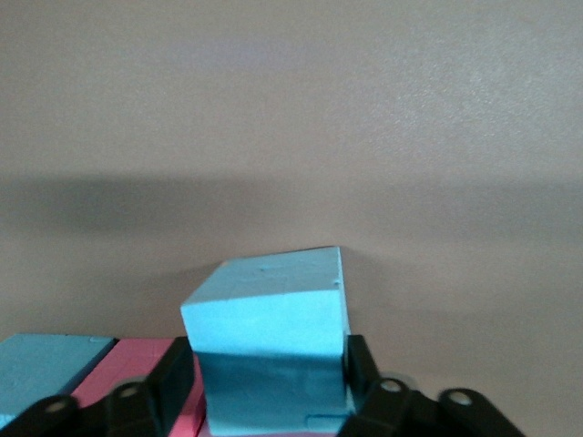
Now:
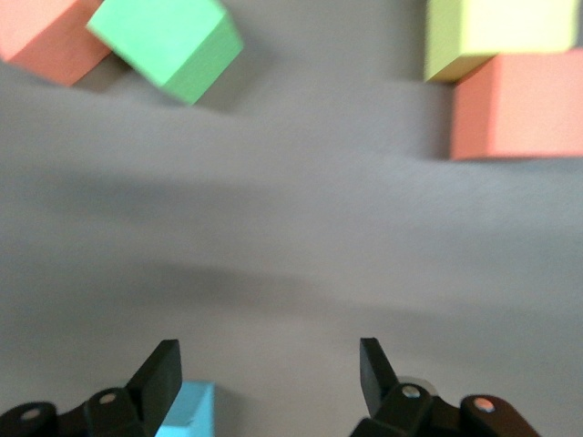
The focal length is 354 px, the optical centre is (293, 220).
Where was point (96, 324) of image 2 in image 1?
[124, 176]
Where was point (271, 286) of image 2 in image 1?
[410, 64]
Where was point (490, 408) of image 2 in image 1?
on the gripper
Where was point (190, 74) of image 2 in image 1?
out of view
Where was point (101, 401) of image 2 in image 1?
on the gripper
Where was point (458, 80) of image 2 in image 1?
out of view
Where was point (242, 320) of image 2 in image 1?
[364, 132]
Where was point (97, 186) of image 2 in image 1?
out of view
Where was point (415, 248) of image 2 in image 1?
out of view
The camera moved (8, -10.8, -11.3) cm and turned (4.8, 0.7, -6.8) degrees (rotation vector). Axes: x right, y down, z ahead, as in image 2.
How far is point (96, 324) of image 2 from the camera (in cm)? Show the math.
Match in image 1: (124, 176)
Lens distortion: small
Without the rotation = (124, 176) rotated by (-4.8, -0.7, 6.8) degrees = (125, 186)
Parallax in y = 186 - 324 = -138 px
Pixels from centre = 186 - 220 = -34 px
Depth = (focal length × move down - pixels from centre × move ahead) / parallax = (354 × (-10.8) - (-34) × (-11.3)) / (-138) = (-3823.2 - 384.2) / (-138) = -4207.4 / (-138) = 30.5 cm
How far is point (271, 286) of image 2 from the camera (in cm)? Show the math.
Match in image 1: (410, 64)
Lens distortion: small
Without the rotation = (410, 64) rotated by (-4.8, -0.7, 6.8) degrees = (417, 113)
Parallax in y = 113 - 286 = -173 px
Pixels from centre = 113 - 220 = -107 px
Depth = (focal length × move down - pixels from centre × move ahead) / parallax = (354 × (-10.8) - (-107) × (-11.3)) / (-173) = (-3823.2 - 1209.1) / (-173) = -5032.3 / (-173) = 29.1 cm
